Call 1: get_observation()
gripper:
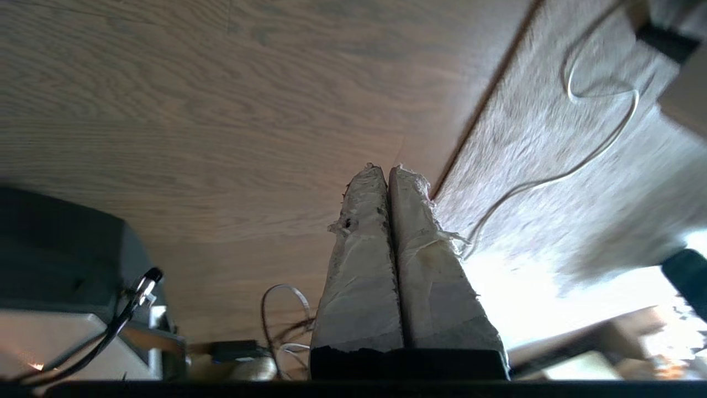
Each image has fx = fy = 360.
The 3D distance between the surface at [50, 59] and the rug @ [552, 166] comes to 977mm.
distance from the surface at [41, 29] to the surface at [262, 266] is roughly 530mm
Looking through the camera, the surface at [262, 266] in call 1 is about 768mm away.
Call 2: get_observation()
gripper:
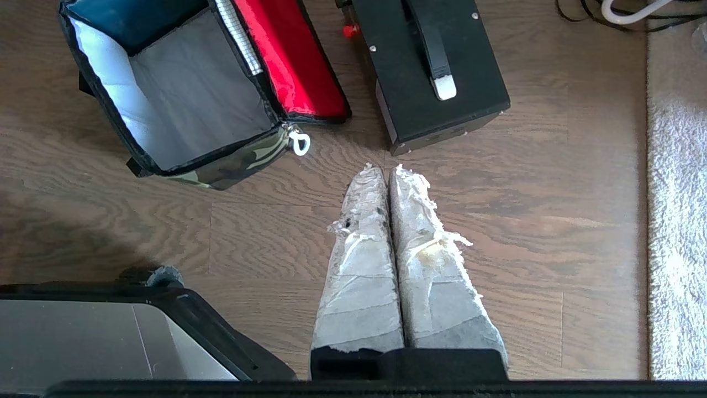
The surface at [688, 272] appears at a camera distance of 603mm.
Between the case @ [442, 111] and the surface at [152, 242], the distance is 530mm.
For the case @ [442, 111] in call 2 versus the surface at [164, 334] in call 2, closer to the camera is the surface at [164, 334] in call 2.
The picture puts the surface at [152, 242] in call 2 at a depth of 619mm.
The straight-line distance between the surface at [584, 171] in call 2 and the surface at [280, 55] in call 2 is 541mm.
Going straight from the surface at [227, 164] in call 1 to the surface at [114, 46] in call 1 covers 210mm.
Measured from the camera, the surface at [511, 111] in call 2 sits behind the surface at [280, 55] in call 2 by 111mm.
